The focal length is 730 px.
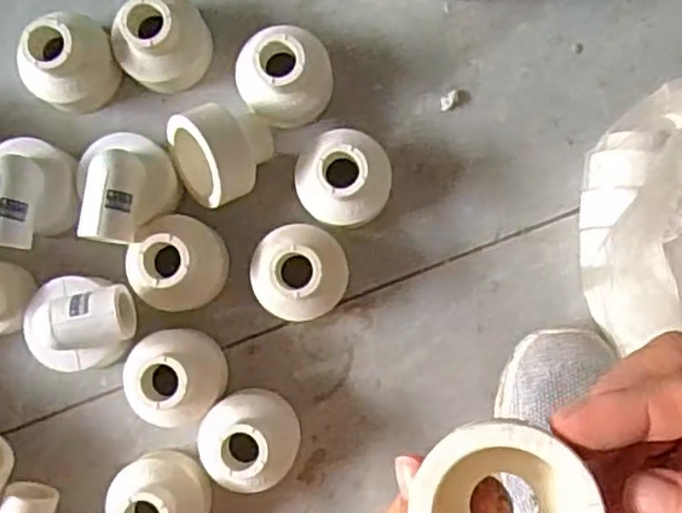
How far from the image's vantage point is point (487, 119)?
516 millimetres

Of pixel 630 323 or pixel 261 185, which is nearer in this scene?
pixel 630 323

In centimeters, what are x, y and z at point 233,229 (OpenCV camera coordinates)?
(-7.7, -2.0, 52.4)

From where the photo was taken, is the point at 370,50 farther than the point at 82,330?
Yes

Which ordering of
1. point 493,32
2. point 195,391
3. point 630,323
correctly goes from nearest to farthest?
point 630,323
point 195,391
point 493,32

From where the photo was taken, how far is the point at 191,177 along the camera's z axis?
0.50 meters

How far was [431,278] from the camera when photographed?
0.51 metres

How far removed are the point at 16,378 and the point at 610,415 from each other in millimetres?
447

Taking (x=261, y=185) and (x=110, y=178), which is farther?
(x=261, y=185)

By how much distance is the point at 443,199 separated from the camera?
20.16 inches

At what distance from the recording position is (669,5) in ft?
1.64

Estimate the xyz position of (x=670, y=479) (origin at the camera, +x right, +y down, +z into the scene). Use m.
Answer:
(0.089, 0.060, 0.196)

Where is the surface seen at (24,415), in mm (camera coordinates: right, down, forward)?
(-225, 113, 520)

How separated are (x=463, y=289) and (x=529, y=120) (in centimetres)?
12.9

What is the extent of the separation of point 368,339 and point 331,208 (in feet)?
0.32

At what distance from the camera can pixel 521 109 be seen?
51.6 centimetres

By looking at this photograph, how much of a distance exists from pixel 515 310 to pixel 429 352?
0.217 feet

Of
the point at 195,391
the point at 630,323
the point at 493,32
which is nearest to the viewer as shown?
the point at 630,323

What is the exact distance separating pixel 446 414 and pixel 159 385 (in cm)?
19.4

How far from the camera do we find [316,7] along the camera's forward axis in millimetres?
529

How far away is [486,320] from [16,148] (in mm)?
334

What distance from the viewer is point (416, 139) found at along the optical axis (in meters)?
0.52

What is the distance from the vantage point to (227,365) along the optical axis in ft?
1.66
